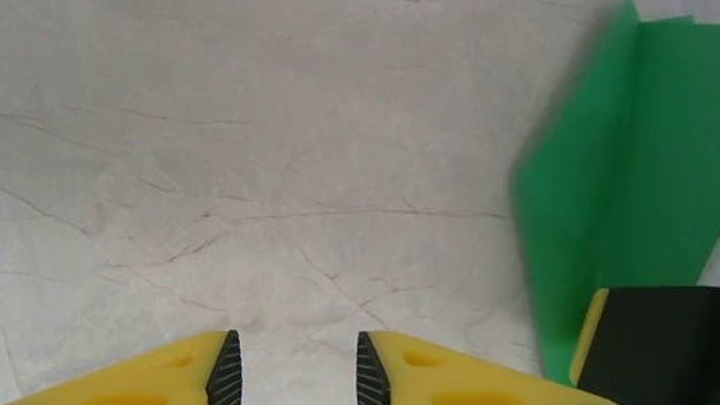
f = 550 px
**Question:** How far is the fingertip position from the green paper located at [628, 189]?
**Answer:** 18.8 centimetres, roughly.

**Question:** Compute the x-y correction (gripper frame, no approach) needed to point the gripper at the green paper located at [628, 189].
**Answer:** Move the gripper 13.6 centimetres right and 3.8 centimetres down.

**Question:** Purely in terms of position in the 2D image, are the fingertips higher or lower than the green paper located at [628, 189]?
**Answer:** The fingertips are lower in the 2D image.

